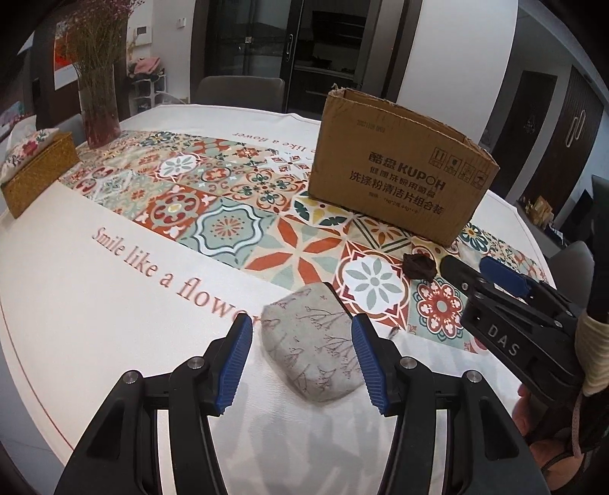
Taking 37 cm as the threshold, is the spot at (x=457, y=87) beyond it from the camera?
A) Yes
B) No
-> A) Yes
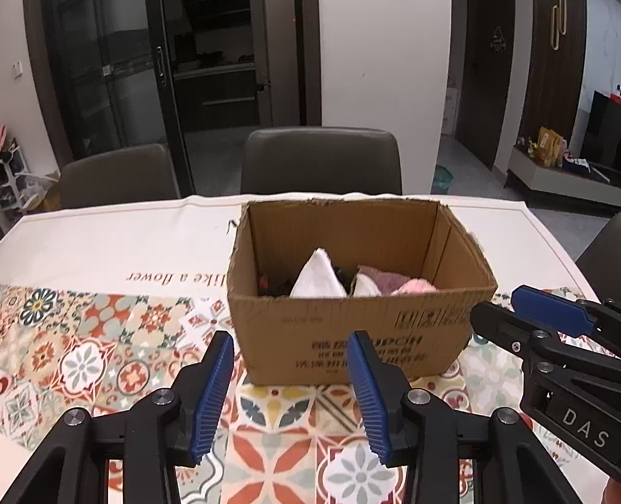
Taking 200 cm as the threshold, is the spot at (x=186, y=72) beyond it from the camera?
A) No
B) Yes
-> B) Yes
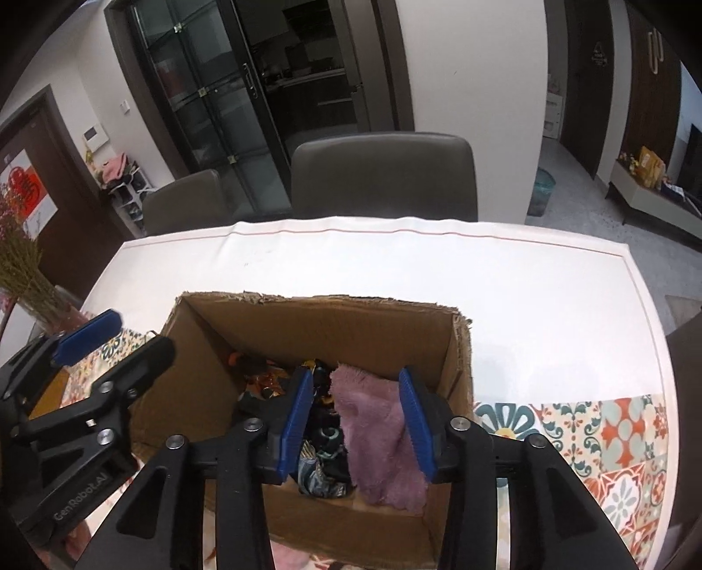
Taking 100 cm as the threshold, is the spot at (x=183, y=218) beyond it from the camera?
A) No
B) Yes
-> A) No
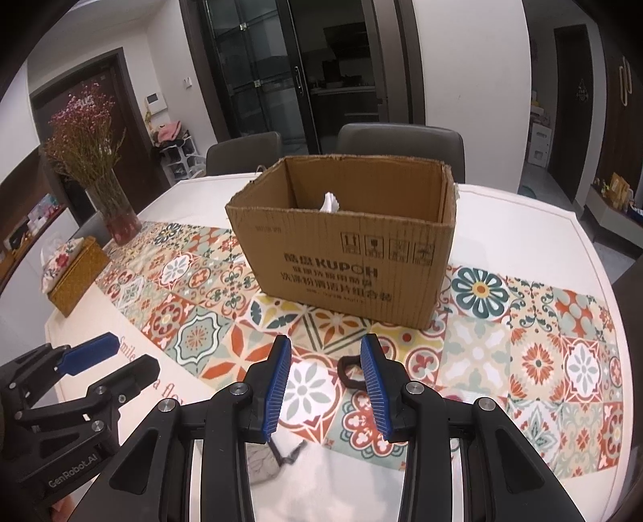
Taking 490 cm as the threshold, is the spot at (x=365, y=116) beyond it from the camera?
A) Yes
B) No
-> B) No
